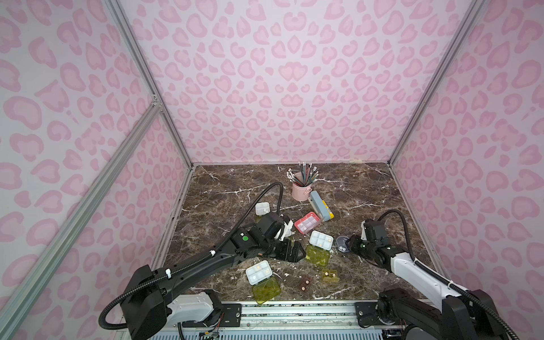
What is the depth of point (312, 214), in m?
1.003
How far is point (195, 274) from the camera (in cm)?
45.6
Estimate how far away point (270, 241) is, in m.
0.644
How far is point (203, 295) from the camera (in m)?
0.636
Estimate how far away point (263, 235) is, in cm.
59.1
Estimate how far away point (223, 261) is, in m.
0.502
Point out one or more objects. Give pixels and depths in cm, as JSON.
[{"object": "pink red rectangular pillbox", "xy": [309, 221], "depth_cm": 98.5}, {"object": "aluminium base rail", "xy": [329, 315], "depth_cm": 76.1}, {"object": "small dark red pillbox", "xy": [305, 282], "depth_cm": 81.7}, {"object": "yellow glue stick", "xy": [332, 216], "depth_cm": 99.0}, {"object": "small yellow pillbox", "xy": [330, 276], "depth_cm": 81.9}, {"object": "grey blue stapler", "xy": [315, 199], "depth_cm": 100.2}]
